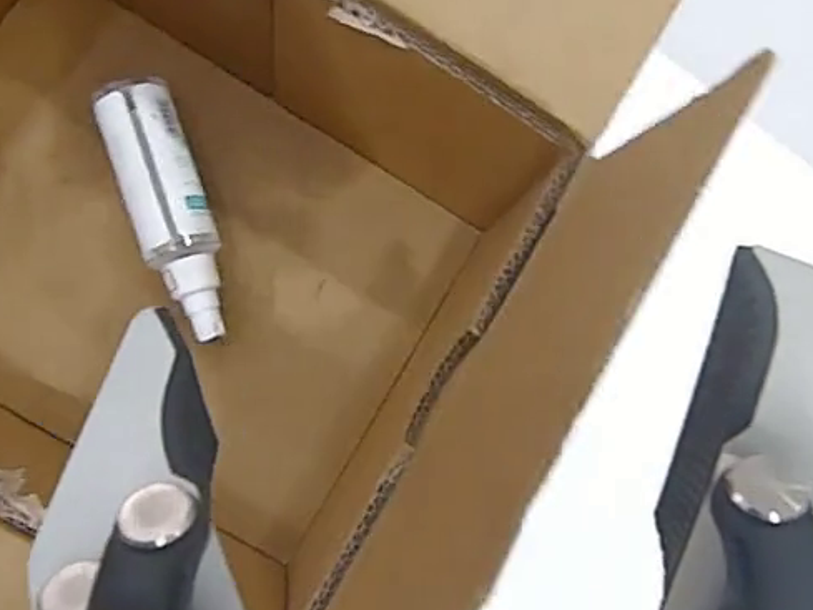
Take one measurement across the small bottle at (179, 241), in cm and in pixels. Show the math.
Real span ≈ 13.8 cm
Endpoints: (124, 82), (214, 339)
Apparent span = √((214 - 124)² + (339 - 82)²) = 272 px
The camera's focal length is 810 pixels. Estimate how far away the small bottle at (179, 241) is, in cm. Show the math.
Depth = focal length × real span / apparent span = 810 × 13.8 / 272 = 41.1 cm
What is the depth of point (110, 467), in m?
0.099
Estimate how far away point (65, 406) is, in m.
0.407
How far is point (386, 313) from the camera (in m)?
0.454
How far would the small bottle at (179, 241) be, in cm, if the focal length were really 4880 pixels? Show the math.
Depth = focal length × real span / apparent span = 4880 × 13.8 / 272 = 247.6 cm
